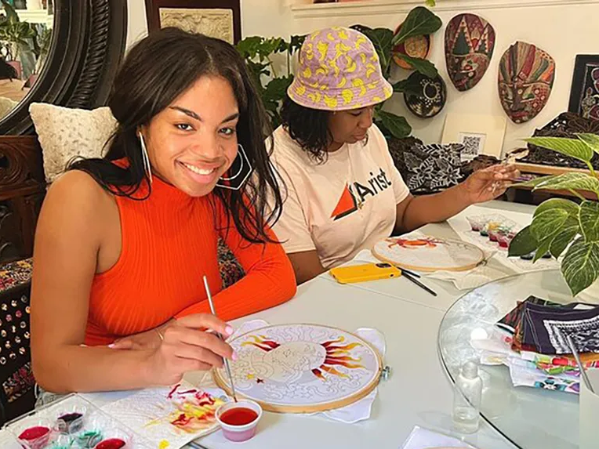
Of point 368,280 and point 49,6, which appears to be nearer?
point 368,280

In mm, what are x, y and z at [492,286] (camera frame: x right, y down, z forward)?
(418, 134, 1299)

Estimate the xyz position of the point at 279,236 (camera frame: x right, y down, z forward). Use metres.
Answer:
(-0.06, 0.03, 1.66)

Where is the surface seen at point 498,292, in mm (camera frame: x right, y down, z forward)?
(419, 144, 1265)

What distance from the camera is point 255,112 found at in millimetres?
1208

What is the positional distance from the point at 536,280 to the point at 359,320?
43 cm

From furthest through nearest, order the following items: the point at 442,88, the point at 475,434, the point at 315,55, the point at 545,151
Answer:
the point at 442,88 > the point at 545,151 > the point at 315,55 > the point at 475,434

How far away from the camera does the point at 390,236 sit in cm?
192

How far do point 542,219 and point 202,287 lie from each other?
0.68 metres

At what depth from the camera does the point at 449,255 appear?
1513mm

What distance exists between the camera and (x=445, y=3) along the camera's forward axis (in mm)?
2962

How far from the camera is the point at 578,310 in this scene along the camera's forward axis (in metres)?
1.06

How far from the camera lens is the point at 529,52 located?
2733 millimetres

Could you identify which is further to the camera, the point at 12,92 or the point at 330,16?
the point at 330,16

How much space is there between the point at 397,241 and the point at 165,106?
2.60 ft

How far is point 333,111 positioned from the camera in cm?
172

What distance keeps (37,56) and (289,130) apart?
1431 millimetres

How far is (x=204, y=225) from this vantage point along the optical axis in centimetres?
128

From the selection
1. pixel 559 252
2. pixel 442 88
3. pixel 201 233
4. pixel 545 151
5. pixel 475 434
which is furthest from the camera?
pixel 442 88

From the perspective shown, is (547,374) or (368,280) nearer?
(547,374)

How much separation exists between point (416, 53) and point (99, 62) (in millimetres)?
1564

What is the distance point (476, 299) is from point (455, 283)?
11 cm

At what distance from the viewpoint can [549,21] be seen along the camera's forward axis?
2.68 m
